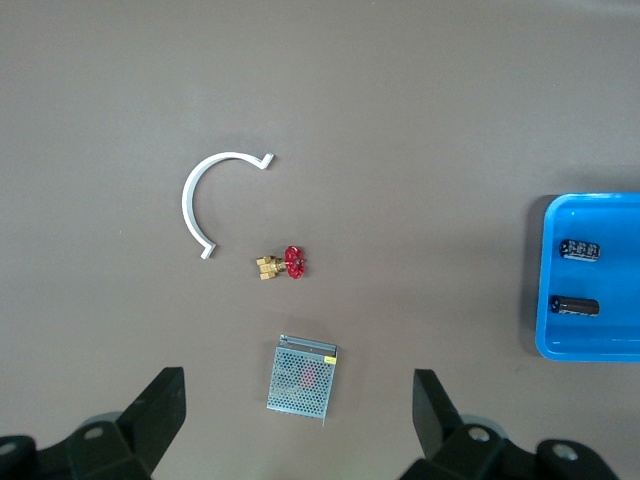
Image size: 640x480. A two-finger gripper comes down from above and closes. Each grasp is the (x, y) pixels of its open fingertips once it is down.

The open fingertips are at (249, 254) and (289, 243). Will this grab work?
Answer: No

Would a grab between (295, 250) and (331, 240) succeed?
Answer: No

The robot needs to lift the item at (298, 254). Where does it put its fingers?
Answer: [[282, 262], [309, 259]]

